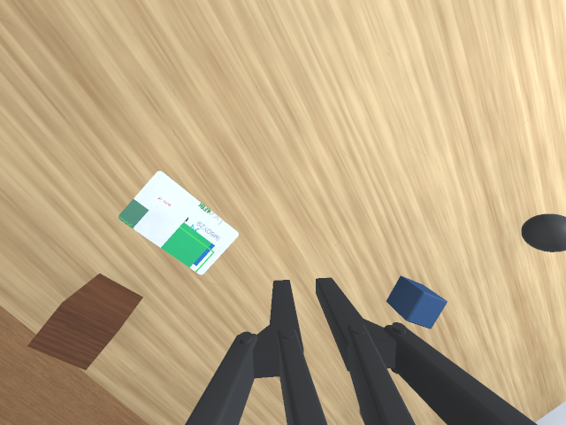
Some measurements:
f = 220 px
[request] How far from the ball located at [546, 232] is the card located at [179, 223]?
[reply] 374 mm
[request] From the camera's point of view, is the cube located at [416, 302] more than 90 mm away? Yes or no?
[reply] yes
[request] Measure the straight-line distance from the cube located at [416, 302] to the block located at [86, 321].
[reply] 280 mm
